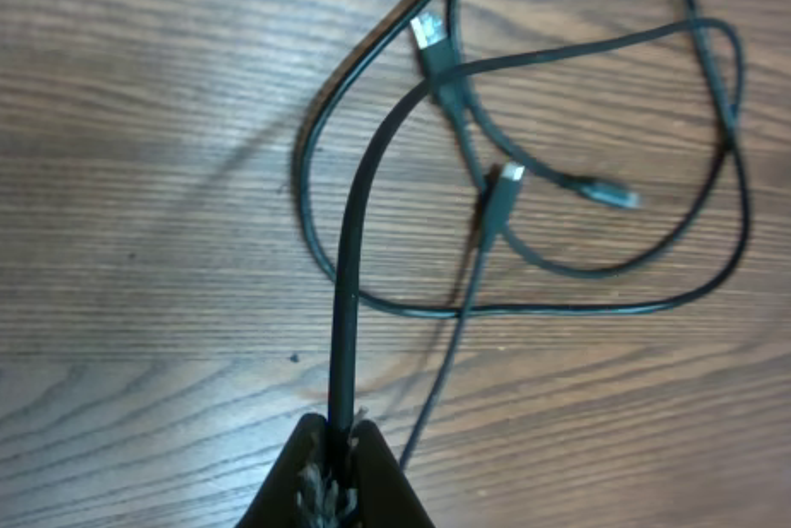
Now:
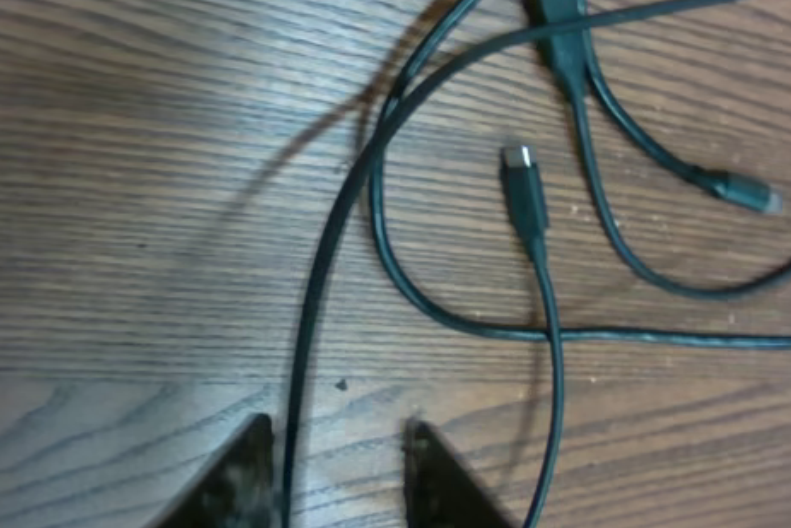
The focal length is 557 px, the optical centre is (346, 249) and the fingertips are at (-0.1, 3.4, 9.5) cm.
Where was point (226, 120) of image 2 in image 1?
[192, 159]
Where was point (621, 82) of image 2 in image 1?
[499, 112]
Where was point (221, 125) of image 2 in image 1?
[188, 163]
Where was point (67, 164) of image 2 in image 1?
[75, 197]
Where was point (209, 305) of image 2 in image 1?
[186, 298]
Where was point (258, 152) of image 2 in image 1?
[218, 181]
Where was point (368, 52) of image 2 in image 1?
[296, 102]
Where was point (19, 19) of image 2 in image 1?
[36, 95]
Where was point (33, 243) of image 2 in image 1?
[52, 257]
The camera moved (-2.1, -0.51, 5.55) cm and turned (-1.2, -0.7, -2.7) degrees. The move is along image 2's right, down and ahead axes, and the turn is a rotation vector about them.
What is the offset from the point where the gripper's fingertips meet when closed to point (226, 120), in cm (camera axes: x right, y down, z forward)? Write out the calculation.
In image 1: (192, 159)
Lens distortion: small
With the camera's turn undone = (192, 159) rotated by (1.2, 0.7, 2.7) degrees = (203, 140)
Disparity in x = 203 - 226 = -23 px
Pixels from centre = 203 - 346 = -143 px
Depth = (focal length × move right - pixels from centre × move ahead) / disparity = (557 × (-2.1) - (-143) × 5.55) / (-23) = (-1169.7 - (-793.65)) / (-23) = -376.05 / (-23) = 16.4 cm
Right of the camera = (x - centre x) × depth / focal length = (226 - 346) × 16.4 / 557 = -3.5 cm
Down from the camera = (y - centre y) × depth / focal length = (120 - 249) × 16.4 / 557 = -3.8 cm
From the fingertips = (right, down, depth) - fingertips = (-3.5, -3.8, 16.4) - (-0.1, 3.4, 9.5) = (-3.4, -7.2, 6.9) cm
Between the fingers? no
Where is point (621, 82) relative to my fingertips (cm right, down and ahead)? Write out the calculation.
In image 1: (499, 112)
Lens distortion: small
With the camera's turn undone = (499, 112) rotated by (1.2, 0.7, 2.7) degrees = (514, 107)
Disparity in x = 514 - 621 = -107 px
Pixels from centre = 514 - 346 = 168 px
Depth = (focal length × move right - pixels from centre × move ahead) / disparity = (557 × (-2.1) - 168 × 5.55) / (-107) = (-1169.7 - 932.4) / (-107) = -2102.1 / (-107) = 19.6 cm
Right of the camera = (x - centre x) × depth / focal length = (621 - 346) × 19.6 / 557 = 9.7 cm
Down from the camera = (y - centre y) × depth / focal length = (82 - 249) × 19.6 / 557 = -5.9 cm
From the fingertips = (right, down, depth) - fingertips = (9.7, -5.9, 19.6) - (-0.1, 3.4, 9.5) = (9.8, -9.3, 10.1) cm
Between the fingers? no
